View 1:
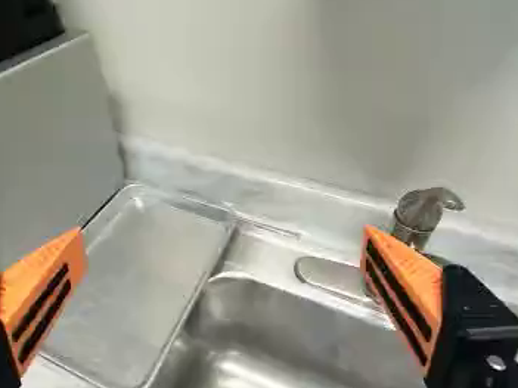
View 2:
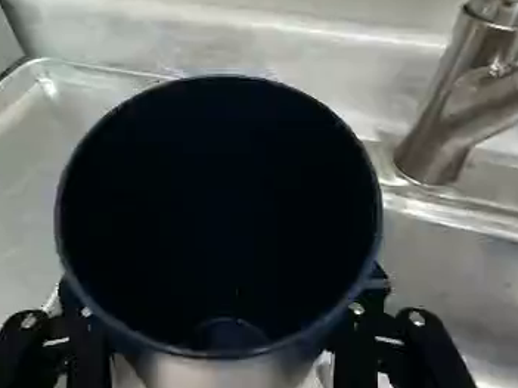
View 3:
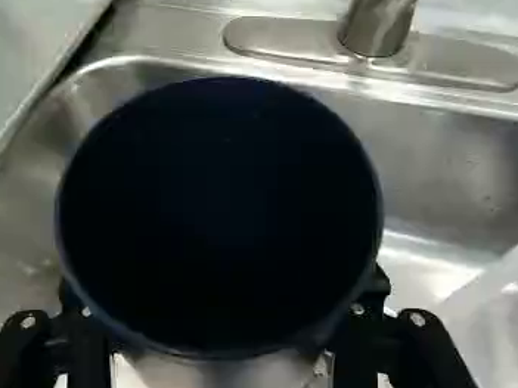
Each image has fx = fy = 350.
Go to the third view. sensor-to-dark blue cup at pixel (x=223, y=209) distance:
16 cm
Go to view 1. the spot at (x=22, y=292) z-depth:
13 cm
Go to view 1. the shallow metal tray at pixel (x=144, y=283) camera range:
54 cm
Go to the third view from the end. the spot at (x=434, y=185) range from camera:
55 cm
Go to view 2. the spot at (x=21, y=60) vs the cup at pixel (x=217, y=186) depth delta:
26 cm
